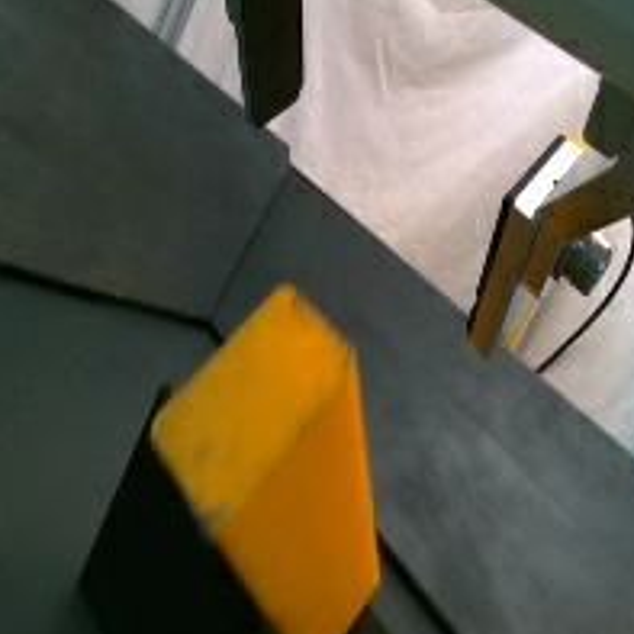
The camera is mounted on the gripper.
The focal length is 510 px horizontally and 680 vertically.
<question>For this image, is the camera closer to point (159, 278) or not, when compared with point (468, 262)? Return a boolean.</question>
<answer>true</answer>
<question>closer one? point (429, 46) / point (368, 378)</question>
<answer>point (368, 378)</answer>
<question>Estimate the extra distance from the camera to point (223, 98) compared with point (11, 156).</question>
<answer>20.2 cm</answer>
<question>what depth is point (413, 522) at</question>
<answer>38.9 cm</answer>
